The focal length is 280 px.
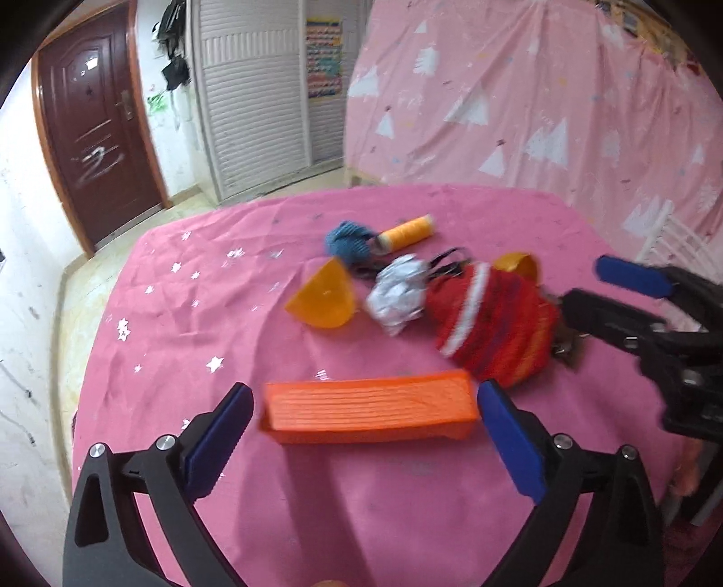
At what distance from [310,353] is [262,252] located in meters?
0.11

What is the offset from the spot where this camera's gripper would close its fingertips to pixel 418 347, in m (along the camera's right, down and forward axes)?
(0.033, -0.011, 0.029)

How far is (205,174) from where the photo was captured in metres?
1.55

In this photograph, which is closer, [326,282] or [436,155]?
[326,282]

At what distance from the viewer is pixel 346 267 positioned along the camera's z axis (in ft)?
0.63

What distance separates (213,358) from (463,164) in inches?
49.92

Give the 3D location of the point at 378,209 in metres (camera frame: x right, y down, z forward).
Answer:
(0.015, -0.094, 0.258)

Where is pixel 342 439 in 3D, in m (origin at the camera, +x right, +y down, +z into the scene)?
(-0.009, 0.057, 0.110)

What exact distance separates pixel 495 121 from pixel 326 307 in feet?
3.97

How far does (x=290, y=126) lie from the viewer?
5.356 feet

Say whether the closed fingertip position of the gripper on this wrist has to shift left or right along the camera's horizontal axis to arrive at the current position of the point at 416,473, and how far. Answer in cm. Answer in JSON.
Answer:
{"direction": "right", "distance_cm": 2.5}

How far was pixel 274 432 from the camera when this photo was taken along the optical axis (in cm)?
10.4

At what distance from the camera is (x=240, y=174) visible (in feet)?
5.30

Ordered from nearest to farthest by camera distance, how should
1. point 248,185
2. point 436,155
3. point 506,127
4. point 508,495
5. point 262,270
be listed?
point 508,495 → point 262,270 → point 506,127 → point 436,155 → point 248,185

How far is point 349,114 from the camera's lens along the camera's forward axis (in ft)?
4.28

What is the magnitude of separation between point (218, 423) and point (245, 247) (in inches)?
6.79

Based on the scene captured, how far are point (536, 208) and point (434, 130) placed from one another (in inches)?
41.15

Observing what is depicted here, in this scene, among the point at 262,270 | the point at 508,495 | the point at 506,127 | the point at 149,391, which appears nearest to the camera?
the point at 508,495

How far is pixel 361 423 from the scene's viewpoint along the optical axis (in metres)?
0.10

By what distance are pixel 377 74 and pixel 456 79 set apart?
445 mm

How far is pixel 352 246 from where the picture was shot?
0.613 ft

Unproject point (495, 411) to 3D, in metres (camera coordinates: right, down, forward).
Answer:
(0.049, 0.039, 0.090)

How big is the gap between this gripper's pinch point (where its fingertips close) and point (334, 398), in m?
0.02

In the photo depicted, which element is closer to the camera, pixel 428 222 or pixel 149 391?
pixel 149 391

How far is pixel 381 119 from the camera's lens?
1207mm

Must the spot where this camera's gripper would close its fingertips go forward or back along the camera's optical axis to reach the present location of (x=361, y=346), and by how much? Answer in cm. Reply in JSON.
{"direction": "forward", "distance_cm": 2.8}

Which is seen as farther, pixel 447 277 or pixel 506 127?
pixel 506 127
